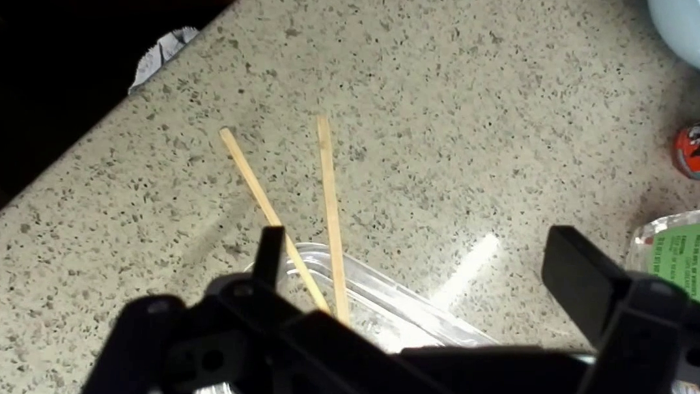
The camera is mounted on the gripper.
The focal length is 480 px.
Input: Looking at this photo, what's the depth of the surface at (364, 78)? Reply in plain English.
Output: Roughly 0.348 metres from the viewpoint.
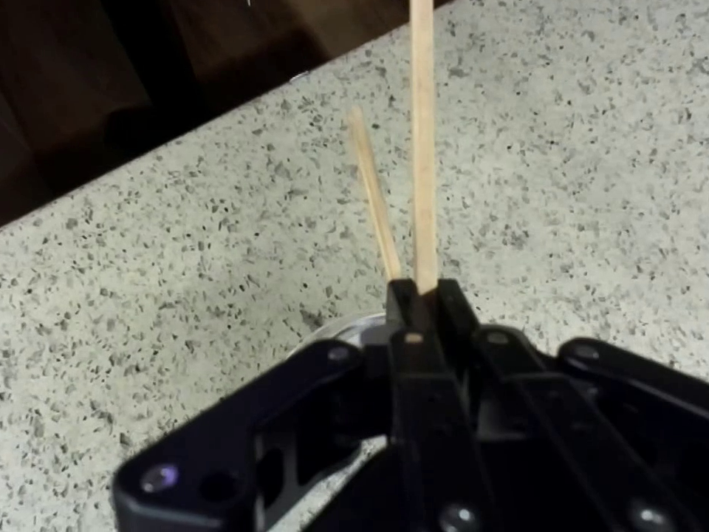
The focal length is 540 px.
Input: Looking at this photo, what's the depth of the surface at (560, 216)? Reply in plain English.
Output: Roughly 0.278 metres from the viewpoint.
